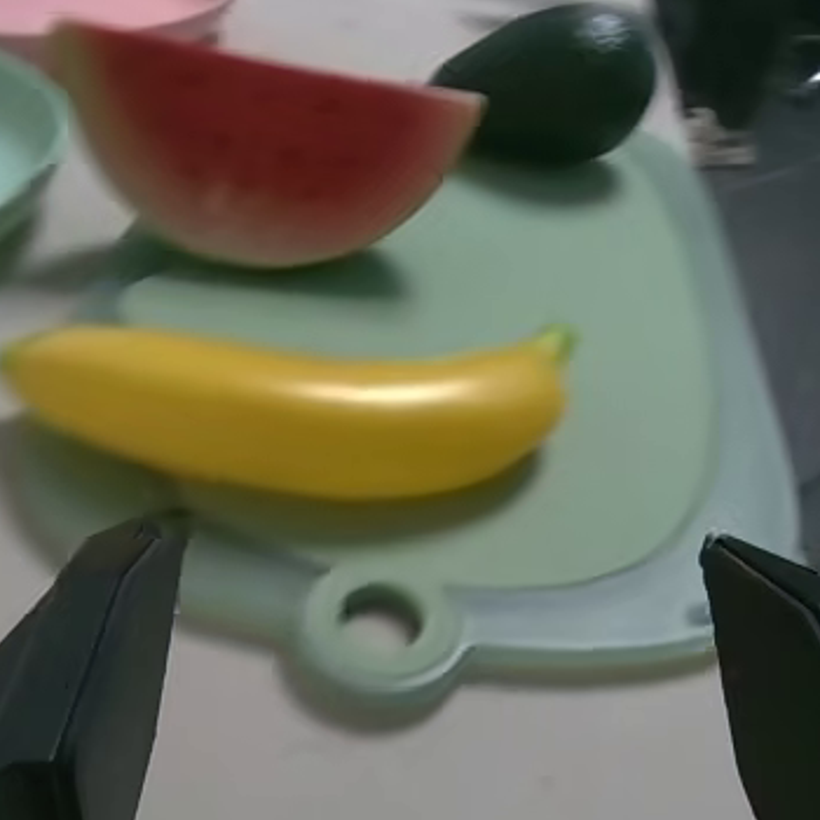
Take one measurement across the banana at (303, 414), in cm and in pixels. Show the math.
Physical span ≈ 13.0 cm
Edge pixels: (31, 413), (560, 416)
Span in pixels = sqrt((560 - 31)^2 + (416 - 413)^2) = 529 px
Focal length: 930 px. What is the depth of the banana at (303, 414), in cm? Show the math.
Depth = focal length * physical span / span in pixels = 930 * 13.0 / 529 = 22.9 cm
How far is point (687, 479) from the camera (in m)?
0.243
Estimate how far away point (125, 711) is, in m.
0.099
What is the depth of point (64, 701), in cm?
8.5
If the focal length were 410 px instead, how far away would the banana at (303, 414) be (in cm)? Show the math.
Depth = focal length * physical span / span in pixels = 410 * 13.0 / 529 = 10.1 cm
